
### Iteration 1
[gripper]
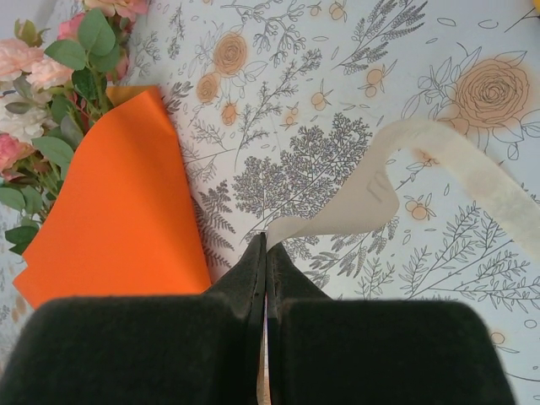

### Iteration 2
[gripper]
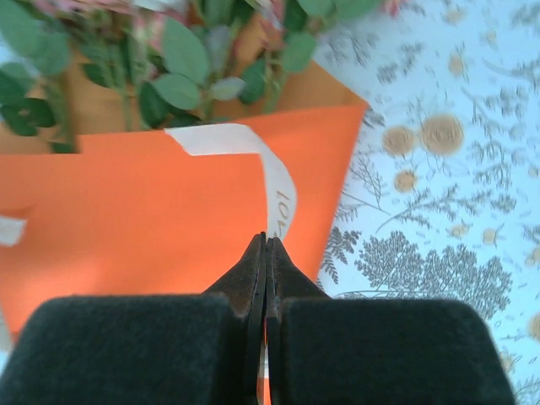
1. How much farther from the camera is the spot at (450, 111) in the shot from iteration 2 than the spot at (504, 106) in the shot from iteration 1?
102 mm
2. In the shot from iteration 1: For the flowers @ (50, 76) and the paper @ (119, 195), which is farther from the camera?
the flowers
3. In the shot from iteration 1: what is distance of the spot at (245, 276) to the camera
about 96 mm
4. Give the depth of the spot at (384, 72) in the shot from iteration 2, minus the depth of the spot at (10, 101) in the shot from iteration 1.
-102 mm
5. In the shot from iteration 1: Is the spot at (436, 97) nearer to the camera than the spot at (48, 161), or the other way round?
the spot at (436, 97)
